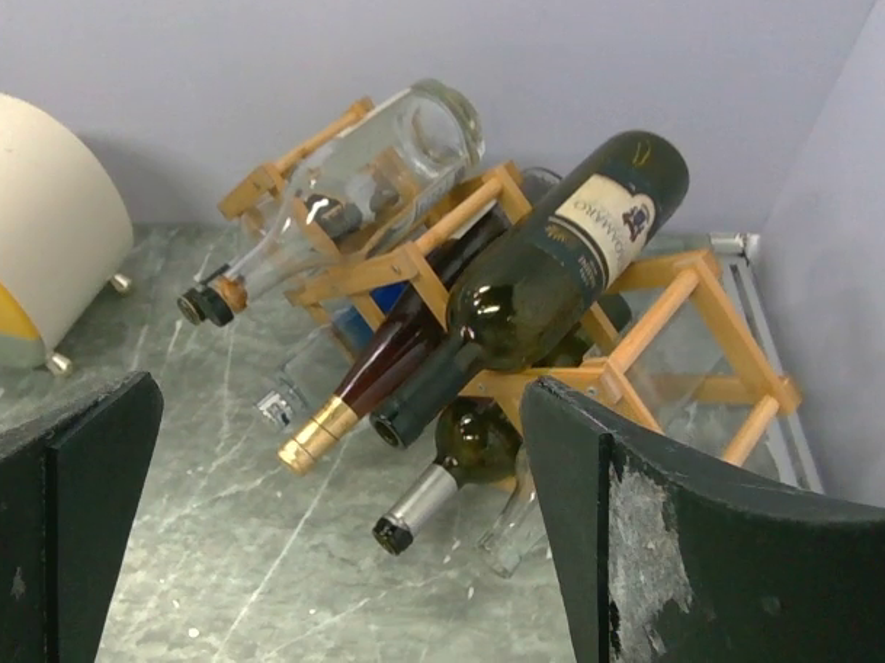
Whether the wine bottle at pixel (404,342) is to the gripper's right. yes
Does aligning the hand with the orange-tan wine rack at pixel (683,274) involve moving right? yes
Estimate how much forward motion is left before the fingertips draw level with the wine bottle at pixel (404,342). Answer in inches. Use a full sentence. Only counting the approach direction, the wine bottle at pixel (404,342) is forward of the fingertip plane by 8.4 in.
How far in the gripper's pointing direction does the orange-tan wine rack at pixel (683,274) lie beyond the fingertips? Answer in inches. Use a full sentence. The forward offset of the orange-tan wine rack at pixel (683,274) from the gripper's fingertips along the tool axis is 7.6 in.
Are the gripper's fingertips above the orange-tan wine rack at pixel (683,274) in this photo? No.
